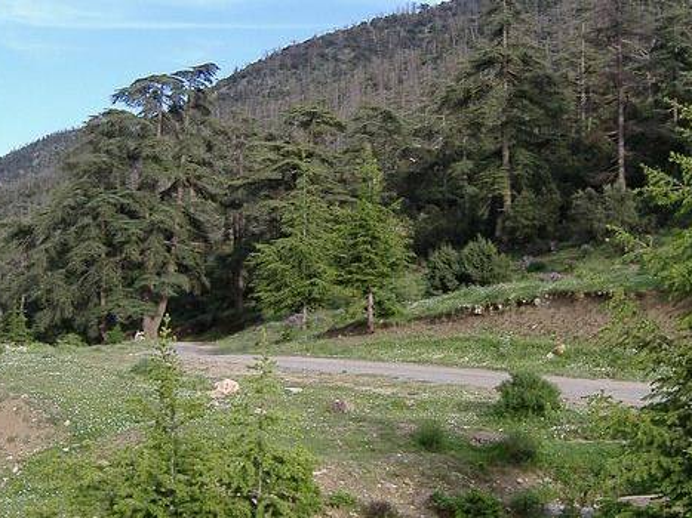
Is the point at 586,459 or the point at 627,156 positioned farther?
the point at 627,156

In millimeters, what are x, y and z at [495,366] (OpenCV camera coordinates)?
(4690, 3368, 25040)

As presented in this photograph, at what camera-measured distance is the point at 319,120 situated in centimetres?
5020

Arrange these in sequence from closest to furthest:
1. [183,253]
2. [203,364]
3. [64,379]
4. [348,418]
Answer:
[348,418], [64,379], [203,364], [183,253]

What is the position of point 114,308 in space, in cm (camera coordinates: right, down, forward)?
(-1390, 298, 4760)

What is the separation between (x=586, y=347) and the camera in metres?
24.7

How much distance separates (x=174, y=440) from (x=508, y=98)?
3869cm

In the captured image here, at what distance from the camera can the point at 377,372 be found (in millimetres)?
25053

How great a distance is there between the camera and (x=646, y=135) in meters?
42.7

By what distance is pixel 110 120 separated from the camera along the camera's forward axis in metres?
50.5

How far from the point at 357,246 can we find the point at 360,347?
4677mm

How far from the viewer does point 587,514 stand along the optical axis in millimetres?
11634

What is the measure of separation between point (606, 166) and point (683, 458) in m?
39.2

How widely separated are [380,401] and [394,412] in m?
1.29

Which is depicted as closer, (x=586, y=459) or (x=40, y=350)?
(x=586, y=459)

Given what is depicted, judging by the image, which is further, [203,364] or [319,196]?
[319,196]

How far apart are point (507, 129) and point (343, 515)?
35240 millimetres

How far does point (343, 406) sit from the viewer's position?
1756 centimetres

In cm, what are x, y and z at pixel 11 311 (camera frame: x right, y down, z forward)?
(-2477, 389, 5844)

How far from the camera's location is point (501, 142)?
148 ft

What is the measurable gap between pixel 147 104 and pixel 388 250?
80.0 ft

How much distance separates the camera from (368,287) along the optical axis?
1306 inches

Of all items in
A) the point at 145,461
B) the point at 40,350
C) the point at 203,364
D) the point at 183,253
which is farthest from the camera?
the point at 183,253
